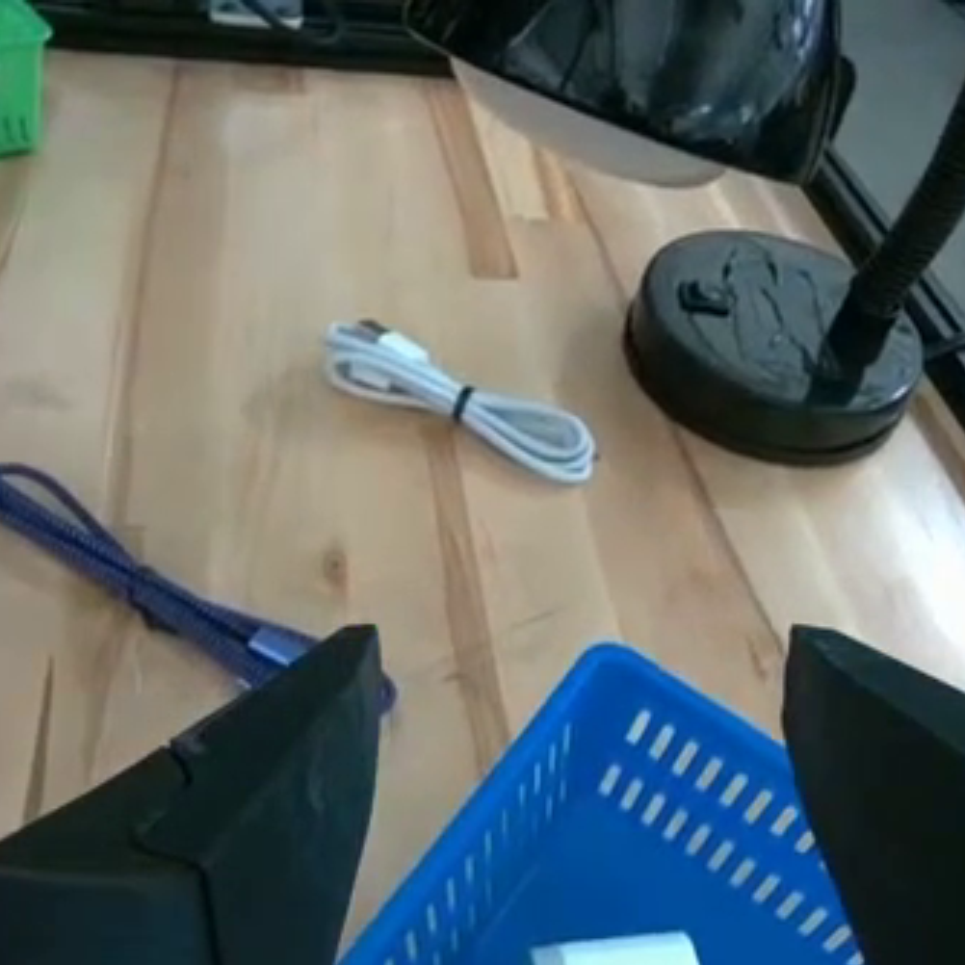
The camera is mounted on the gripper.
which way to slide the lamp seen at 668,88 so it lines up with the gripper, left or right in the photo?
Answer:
left
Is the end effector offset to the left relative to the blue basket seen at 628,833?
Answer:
yes
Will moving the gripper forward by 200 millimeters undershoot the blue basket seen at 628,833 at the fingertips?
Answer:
no
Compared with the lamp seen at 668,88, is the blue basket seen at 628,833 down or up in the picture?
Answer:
down
